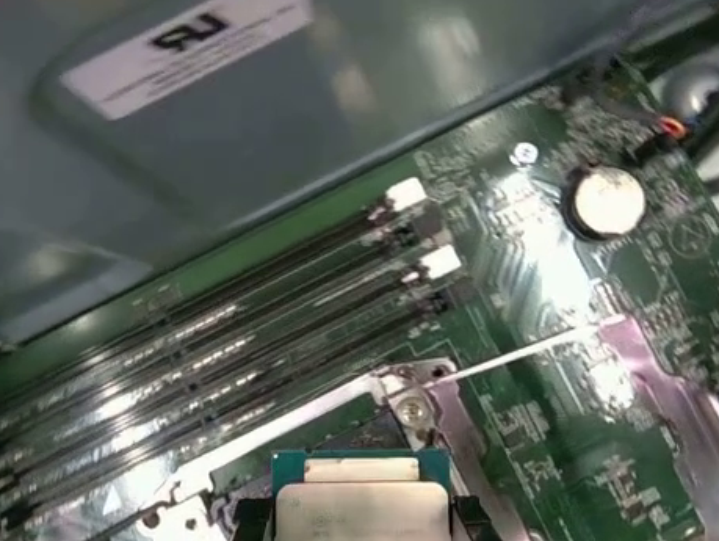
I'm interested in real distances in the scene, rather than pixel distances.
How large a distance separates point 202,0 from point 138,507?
0.154 metres

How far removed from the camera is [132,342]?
179 mm

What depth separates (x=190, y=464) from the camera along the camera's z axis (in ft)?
0.580

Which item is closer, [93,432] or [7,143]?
[7,143]

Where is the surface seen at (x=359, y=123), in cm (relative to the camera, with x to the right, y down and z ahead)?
(0.0, -3.4, 14.5)

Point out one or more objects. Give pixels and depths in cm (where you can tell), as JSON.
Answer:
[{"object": "coin cell battery", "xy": [608, 203], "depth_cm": 18.3}, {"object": "cpu cover", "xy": [688, 425]}]

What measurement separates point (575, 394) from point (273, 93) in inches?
5.13

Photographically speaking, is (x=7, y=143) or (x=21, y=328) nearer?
(x=7, y=143)

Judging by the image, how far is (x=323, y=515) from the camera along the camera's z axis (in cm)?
14.9

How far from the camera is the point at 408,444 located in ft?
0.591

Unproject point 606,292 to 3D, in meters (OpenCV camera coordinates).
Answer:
(0.073, 0.007, 0.187)

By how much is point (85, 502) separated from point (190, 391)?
0.148 ft

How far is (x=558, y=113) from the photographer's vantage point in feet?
0.625

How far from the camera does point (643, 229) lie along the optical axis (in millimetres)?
189

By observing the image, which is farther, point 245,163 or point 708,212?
point 708,212

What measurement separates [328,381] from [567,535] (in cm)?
8.2

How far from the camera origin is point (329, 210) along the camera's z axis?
183 millimetres

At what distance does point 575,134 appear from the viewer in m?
0.190
